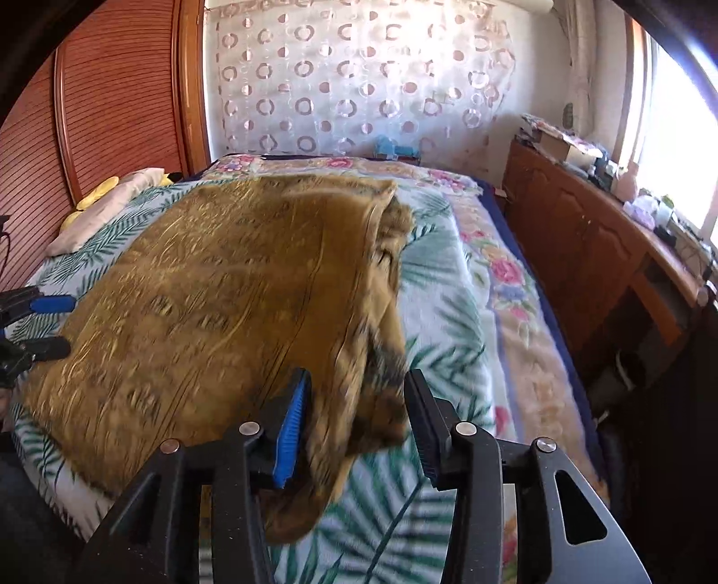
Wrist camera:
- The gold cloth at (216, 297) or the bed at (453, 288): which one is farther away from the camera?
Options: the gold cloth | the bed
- the bed
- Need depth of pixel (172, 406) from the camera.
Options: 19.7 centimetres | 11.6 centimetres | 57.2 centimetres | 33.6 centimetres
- 11.6 centimetres
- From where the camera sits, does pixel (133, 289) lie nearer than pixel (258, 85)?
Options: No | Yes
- Yes
